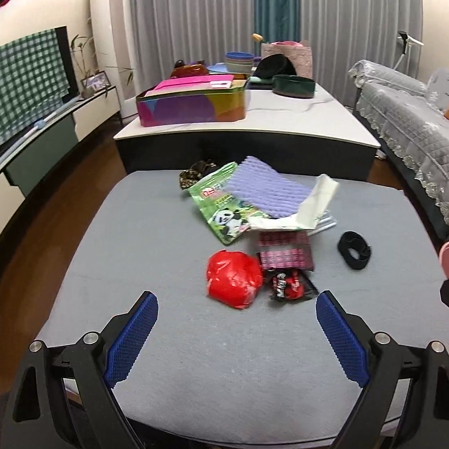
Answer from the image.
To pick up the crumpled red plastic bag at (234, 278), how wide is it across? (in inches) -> 3
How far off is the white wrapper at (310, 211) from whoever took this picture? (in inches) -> 11
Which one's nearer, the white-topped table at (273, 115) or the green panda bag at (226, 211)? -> green panda bag
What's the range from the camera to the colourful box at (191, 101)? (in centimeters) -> 38
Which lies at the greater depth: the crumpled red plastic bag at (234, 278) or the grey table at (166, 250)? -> grey table
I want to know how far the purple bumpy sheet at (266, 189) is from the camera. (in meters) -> 0.36
